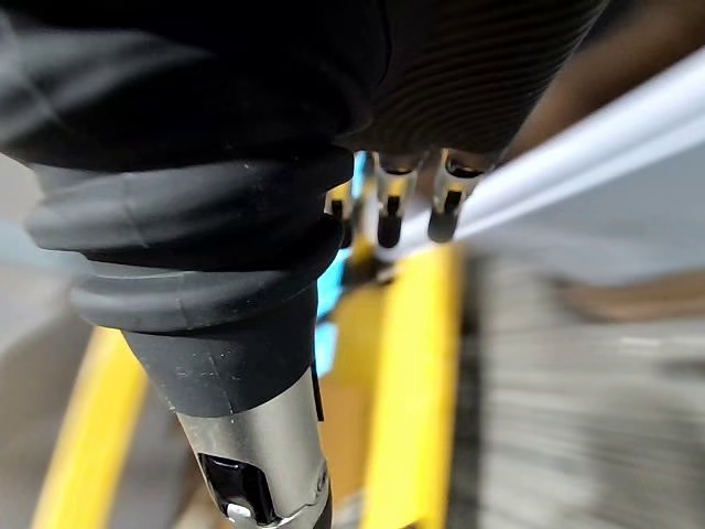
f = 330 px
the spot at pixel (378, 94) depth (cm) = 5.9
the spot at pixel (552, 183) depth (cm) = 20.0
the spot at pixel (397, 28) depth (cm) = 4.8
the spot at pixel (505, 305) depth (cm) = 76.3
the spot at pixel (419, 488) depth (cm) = 62.9
